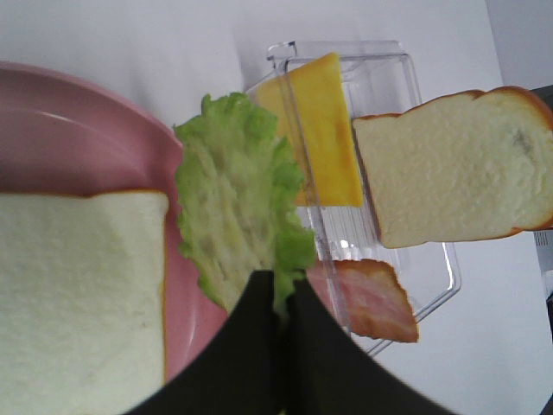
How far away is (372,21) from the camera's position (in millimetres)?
386

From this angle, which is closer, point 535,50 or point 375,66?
point 375,66

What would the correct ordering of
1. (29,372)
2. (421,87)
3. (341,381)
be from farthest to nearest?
(421,87) > (29,372) > (341,381)

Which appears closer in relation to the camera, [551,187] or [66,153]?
[66,153]

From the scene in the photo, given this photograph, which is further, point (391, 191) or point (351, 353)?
point (391, 191)

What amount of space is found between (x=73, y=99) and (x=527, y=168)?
0.259m

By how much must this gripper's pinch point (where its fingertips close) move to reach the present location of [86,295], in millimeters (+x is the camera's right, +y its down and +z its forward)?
(-82, 15, 67)

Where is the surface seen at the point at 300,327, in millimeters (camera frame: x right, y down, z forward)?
(5, 28, 87)

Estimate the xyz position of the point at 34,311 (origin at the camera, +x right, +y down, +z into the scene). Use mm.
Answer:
(-97, 50, 174)

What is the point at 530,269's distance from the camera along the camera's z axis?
0.540 metres

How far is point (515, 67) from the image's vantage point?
53.5 centimetres

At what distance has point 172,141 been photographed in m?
0.211

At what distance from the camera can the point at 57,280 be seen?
0.181 meters

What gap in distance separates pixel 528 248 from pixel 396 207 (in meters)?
0.315

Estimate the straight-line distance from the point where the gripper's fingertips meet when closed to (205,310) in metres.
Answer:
0.120

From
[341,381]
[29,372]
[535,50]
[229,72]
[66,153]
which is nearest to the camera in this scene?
[341,381]

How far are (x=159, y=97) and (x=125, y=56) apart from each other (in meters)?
0.027

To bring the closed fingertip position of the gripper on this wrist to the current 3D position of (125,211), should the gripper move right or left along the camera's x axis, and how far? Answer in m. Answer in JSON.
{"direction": "left", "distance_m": 0.070}

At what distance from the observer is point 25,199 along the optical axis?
0.580ft

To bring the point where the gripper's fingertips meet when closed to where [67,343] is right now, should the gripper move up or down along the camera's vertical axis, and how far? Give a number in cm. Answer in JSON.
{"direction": "down", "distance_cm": 3.3}

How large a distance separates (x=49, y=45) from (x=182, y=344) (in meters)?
0.166

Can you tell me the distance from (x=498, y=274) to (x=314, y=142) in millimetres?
361

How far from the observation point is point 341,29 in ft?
1.172

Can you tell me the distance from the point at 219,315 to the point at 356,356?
6.47 inches

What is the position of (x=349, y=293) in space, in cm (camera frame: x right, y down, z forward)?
(4.2, 5.9, 24.2)

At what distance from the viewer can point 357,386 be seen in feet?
0.217

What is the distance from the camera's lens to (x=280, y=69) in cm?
24.6
